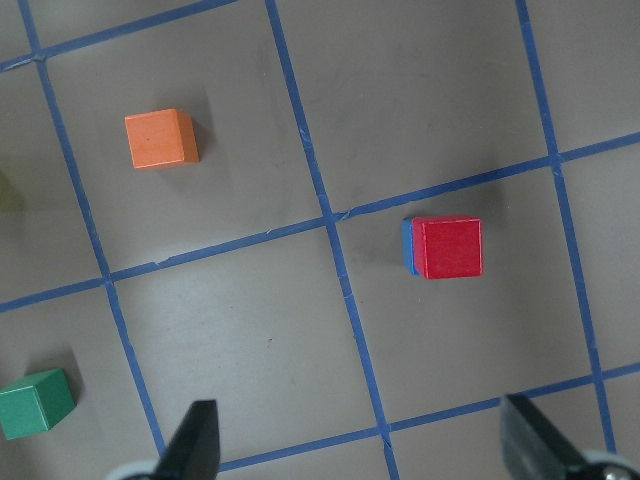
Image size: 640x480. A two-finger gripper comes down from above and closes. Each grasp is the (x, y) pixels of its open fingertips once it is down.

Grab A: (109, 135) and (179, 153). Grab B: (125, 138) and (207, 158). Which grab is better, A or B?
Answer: B

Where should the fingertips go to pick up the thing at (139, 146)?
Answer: [[154, 177], [179, 105]]

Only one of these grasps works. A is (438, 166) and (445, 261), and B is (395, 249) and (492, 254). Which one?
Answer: B

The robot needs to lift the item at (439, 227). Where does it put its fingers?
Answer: [[403, 251], [483, 243]]

